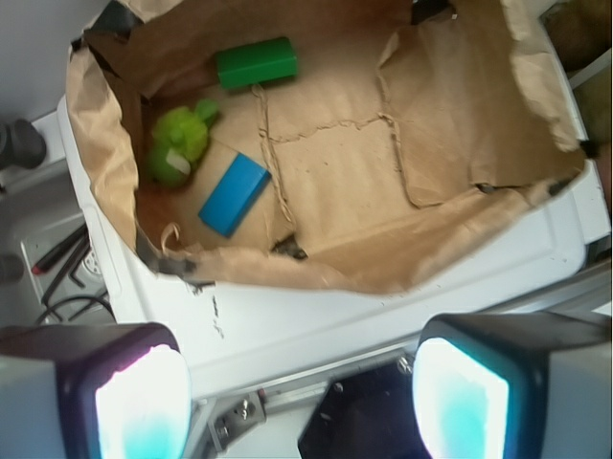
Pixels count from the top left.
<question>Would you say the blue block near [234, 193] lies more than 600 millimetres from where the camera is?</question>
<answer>no</answer>
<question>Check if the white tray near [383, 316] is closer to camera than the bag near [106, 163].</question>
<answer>no</answer>
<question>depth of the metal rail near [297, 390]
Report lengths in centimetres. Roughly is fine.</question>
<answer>28</answer>
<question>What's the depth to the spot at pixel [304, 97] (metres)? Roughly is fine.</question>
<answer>0.28</answer>
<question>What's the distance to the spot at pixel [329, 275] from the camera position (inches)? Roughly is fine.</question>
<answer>5</answer>
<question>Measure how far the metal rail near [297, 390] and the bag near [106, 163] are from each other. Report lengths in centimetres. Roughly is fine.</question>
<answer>24</answer>
